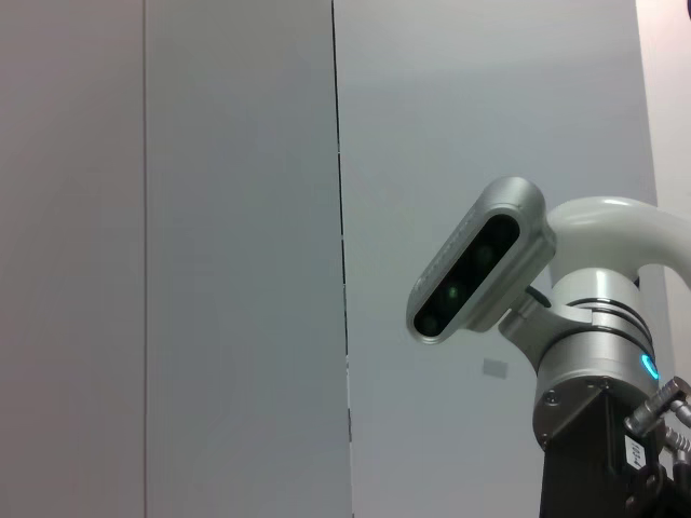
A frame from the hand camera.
What's the as-the-crow-flies distance from the point at (94, 459) to the point at (473, 77) (centimeters)? Answer: roughly 65.5 cm
Check if the point at (94, 459) is closer to camera than the point at (367, 242). (Y/N) Answer: Y
What's the front-to-back distance from the point at (107, 495) to the point at (170, 163), relative to the camera (centimeters)? Answer: roughly 10.1 cm
How far back from the lens is the point at (664, 300) (centimeters)? Answer: roughly 77.5 cm
